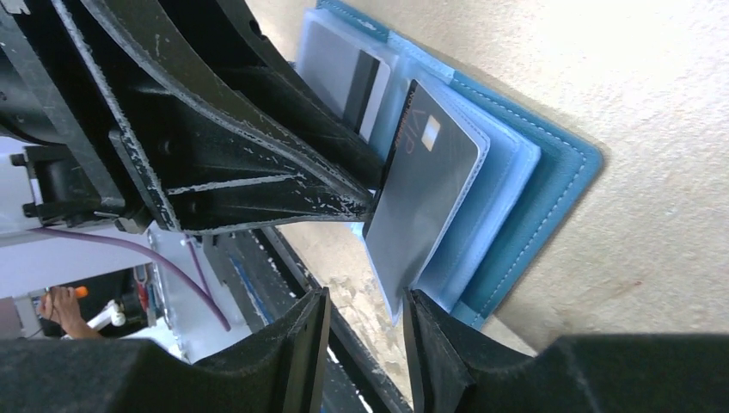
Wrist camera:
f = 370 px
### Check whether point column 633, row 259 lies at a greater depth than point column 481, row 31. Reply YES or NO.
NO.

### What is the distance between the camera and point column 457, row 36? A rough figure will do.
Around 5 in.

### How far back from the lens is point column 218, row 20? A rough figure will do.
Around 6 in.

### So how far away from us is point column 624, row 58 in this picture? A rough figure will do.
Around 4 in.

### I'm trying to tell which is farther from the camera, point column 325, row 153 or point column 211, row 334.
Point column 211, row 334.

